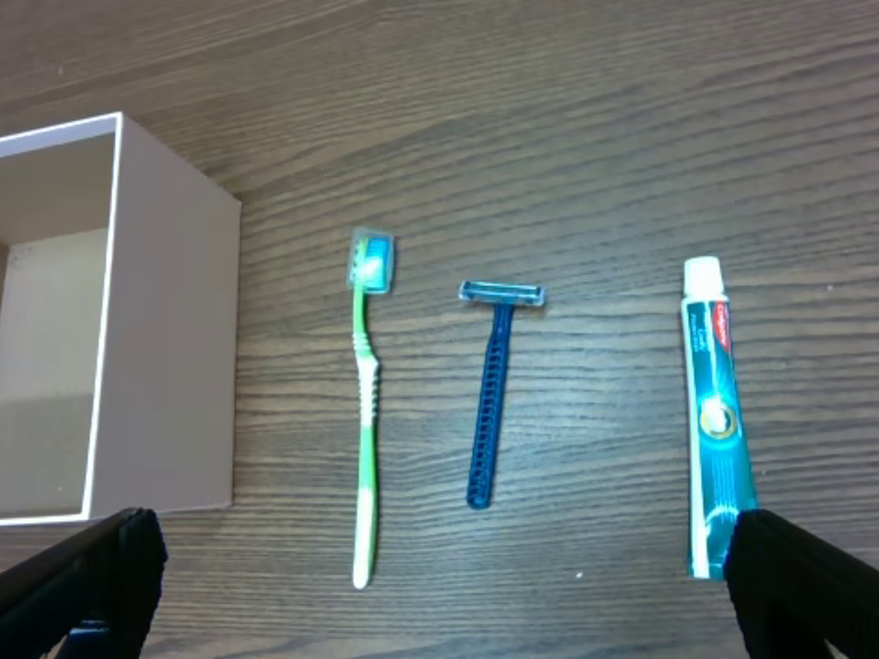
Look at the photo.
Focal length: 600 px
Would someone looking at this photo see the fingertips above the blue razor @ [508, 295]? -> No.
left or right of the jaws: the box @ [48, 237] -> Compared with the jaws, the box is off to the left.
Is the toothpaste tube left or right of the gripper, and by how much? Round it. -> To line the gripper up with the toothpaste tube, it needs to move 5 in right.
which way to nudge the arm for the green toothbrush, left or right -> To grasp the green toothbrush, the jaws have to slide left.
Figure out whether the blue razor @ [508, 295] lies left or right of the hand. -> The side of the gripper that the blue razor is on is the right.
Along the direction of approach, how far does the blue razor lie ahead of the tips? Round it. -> To be level with the blue razor, the gripper must still advance 8 in.
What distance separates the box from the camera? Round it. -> Along the camera's viewing axis, the box is 16 in out.
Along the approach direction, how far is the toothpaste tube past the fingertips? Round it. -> The along-axis distance from the fingertips to the toothpaste tube works out to 6 in.
